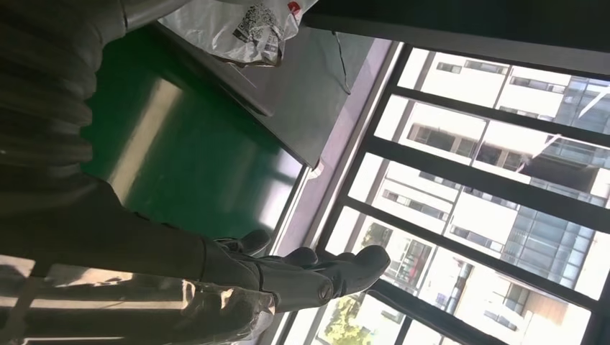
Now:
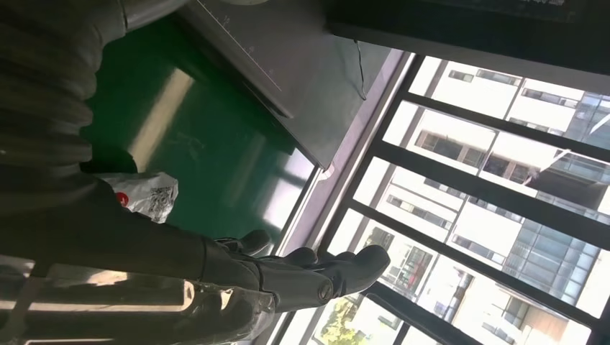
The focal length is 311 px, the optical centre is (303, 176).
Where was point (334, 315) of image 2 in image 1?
[338, 313]
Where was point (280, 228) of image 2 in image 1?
[273, 228]
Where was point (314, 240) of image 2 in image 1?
[312, 239]
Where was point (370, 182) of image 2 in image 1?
[364, 178]
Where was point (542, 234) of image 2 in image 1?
[537, 220]
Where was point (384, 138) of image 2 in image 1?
[376, 133]
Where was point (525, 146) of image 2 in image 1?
[516, 134]
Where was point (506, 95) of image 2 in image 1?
[494, 84]
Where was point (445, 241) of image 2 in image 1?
[443, 232]
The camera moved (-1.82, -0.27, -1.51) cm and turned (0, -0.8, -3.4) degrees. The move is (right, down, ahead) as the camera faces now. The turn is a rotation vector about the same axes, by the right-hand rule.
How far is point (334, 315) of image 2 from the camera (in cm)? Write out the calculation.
In image 1: (338, 313)
Lens distortion: small
With the camera's turn undone = (338, 313) rotated by (0, 0.8, 3.4) degrees = (334, 315)
Disparity in x = 334 - 334 = 0 px, too small to triangulate
Depth ≈ 291.7 cm
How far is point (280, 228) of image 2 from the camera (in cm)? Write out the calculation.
In image 1: (273, 228)
Lens distortion: small
With the camera's turn undone = (273, 228) rotated by (0, 0.8, 3.4) degrees = (274, 226)
Disparity in x = 274 - 280 = -6 px, too small to triangulate
Depth ≈ 73.8 cm
